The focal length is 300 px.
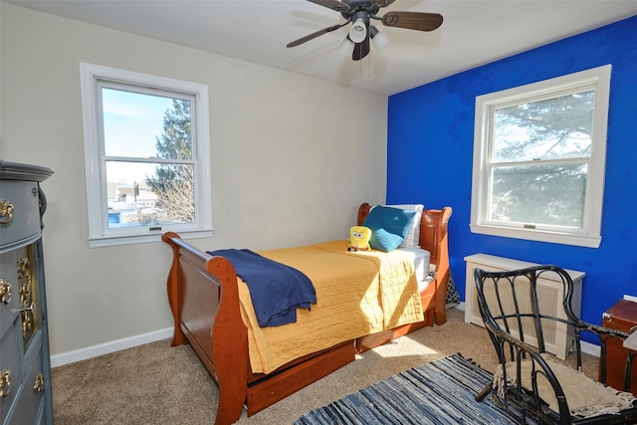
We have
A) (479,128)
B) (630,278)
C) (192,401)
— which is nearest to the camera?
(192,401)

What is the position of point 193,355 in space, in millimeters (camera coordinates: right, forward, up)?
(-996, 2408, -1143)

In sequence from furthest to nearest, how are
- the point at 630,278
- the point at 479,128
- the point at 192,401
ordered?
the point at 479,128, the point at 630,278, the point at 192,401

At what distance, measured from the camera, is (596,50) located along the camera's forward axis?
7.68 ft

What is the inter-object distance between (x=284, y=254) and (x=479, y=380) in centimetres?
178

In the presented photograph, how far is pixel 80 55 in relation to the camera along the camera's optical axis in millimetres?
2244

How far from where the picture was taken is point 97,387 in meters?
2.02

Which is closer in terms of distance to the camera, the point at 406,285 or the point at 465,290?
the point at 406,285

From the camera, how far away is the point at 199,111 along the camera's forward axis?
9.00ft

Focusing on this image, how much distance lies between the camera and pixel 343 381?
2.06 m

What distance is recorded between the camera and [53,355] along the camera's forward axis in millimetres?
2252

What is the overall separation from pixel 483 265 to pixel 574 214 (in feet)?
2.71

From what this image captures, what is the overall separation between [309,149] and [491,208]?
2.02 metres

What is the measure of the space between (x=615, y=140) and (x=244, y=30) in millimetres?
2955

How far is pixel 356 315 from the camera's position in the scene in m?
2.22

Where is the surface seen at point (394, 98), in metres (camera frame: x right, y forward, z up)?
(0.99, 3.94, 1.49)

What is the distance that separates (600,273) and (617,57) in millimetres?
1640

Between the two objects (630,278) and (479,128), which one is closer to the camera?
(630,278)

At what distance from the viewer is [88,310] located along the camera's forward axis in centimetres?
237

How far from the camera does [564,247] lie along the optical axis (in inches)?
101

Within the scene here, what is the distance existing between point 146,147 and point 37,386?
195cm

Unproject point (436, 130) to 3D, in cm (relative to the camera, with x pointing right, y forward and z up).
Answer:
(135, 346, 93)

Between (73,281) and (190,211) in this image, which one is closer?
(73,281)
